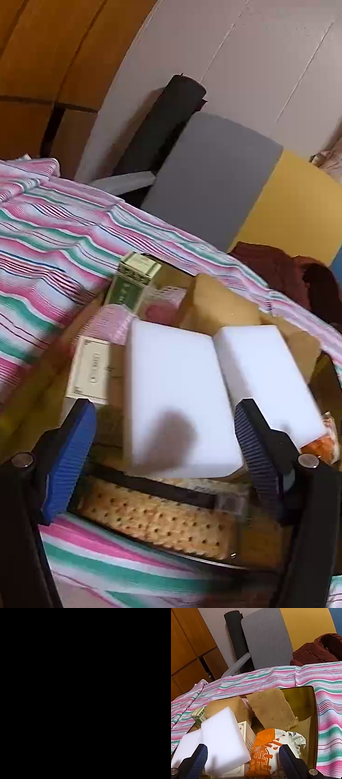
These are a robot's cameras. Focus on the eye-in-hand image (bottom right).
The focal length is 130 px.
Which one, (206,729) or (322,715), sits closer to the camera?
(206,729)

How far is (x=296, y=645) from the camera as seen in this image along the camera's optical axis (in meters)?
0.90

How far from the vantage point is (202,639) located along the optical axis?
1.24 m

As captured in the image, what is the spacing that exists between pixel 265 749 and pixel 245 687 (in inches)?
13.56

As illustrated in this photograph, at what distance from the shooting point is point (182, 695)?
77.2cm

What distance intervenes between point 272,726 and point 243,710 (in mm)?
65

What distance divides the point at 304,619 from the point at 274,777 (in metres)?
1.00

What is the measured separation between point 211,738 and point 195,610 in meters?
1.58

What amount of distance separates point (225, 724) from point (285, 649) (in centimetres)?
90.5

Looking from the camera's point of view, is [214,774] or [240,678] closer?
[214,774]

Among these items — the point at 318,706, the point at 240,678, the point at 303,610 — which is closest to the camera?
the point at 318,706

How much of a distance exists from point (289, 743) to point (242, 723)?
87 millimetres

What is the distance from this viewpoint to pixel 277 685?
15.13 inches

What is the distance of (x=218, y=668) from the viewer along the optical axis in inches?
55.78

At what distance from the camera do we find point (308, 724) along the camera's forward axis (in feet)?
0.73

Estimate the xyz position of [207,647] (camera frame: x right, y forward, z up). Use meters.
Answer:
(-0.527, 1.306, 0.533)

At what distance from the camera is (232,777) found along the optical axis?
13.0 centimetres

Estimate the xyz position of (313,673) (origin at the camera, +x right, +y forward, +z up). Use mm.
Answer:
(184, 381, 68)

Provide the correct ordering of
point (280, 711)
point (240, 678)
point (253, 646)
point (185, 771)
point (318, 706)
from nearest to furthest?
1. point (185, 771)
2. point (280, 711)
3. point (318, 706)
4. point (240, 678)
5. point (253, 646)

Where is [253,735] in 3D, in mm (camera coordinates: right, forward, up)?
(-5, 204, -70)

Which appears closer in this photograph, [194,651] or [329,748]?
[329,748]

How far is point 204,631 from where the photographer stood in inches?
50.39

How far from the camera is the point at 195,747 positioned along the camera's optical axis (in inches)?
6.66
